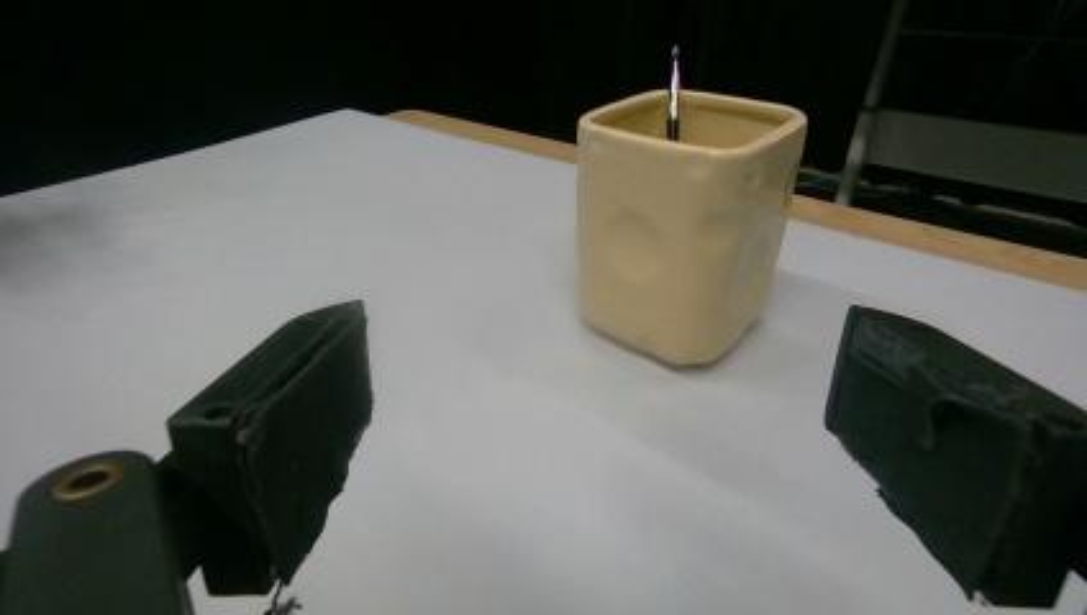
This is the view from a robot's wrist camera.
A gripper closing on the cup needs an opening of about 3.8 inches.
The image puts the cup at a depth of 8.8 inches.
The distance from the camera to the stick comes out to 11.0 inches.
